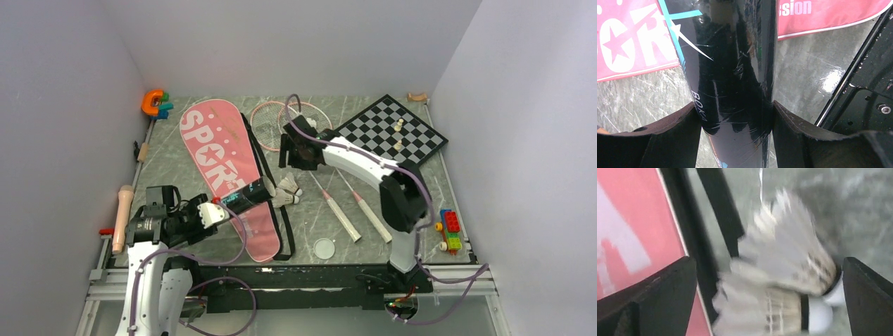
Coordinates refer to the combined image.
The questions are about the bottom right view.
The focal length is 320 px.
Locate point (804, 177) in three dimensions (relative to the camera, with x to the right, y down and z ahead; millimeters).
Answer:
(41, -51, 218)

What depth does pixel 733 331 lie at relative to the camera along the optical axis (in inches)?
8.82

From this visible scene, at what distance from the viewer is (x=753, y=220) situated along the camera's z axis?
247 millimetres

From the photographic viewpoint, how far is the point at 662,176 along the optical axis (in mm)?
246

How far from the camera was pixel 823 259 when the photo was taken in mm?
211

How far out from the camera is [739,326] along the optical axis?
224 millimetres

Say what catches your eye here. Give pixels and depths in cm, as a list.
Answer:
- black strap [707, 169]: 24.1 cm
- shuttlecocks [785, 260]: 19.4 cm

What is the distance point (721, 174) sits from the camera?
239 mm

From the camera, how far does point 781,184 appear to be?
0.226 meters

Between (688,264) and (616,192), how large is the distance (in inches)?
6.39

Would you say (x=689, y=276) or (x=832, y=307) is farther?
(x=832, y=307)

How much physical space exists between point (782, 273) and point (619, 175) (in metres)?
0.156

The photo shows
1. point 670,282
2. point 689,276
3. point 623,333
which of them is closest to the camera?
point 623,333

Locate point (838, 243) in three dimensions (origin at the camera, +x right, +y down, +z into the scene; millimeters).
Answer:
(67, -6, 229)

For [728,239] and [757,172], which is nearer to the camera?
[757,172]

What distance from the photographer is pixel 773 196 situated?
0.233 metres

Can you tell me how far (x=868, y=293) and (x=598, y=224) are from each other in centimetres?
25.5
